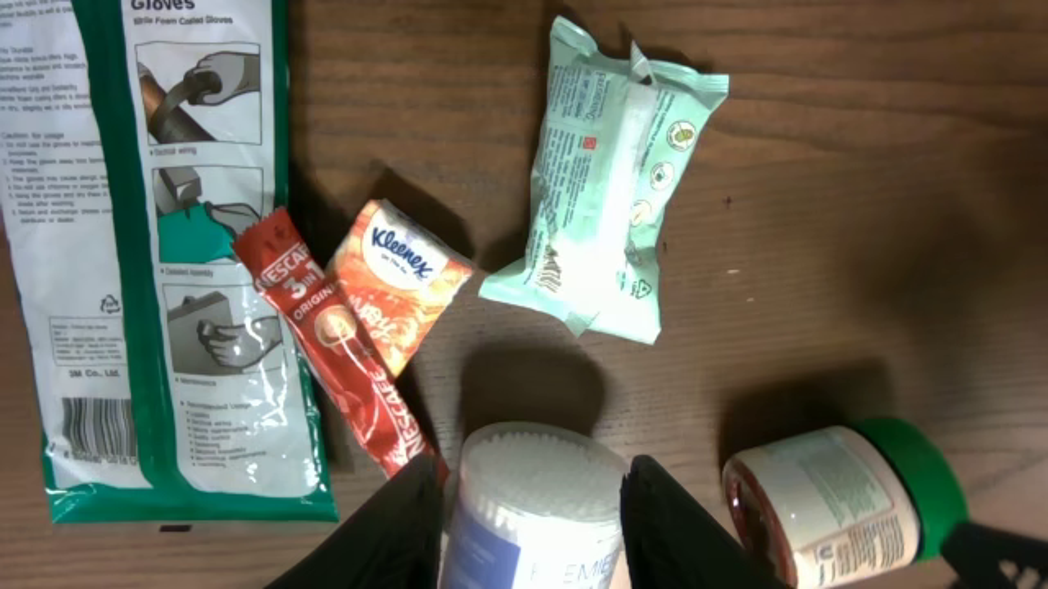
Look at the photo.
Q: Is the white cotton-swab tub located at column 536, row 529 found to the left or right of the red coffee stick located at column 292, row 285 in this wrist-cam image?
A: right
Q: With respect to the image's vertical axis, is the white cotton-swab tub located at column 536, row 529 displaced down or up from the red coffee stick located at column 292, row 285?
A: down
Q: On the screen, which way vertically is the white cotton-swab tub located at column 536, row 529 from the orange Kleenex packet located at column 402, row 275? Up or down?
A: down
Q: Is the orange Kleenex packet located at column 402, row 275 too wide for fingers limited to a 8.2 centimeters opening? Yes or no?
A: no
